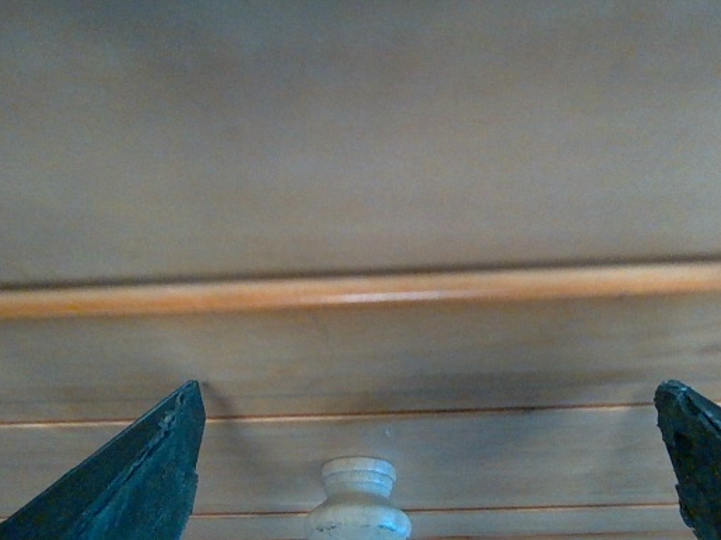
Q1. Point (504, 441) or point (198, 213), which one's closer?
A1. Point (198, 213).

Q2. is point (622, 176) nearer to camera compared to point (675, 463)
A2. Yes.

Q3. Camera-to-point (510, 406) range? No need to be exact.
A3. Roughly 10 cm.

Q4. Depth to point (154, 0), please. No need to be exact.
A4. Roughly 5 cm.

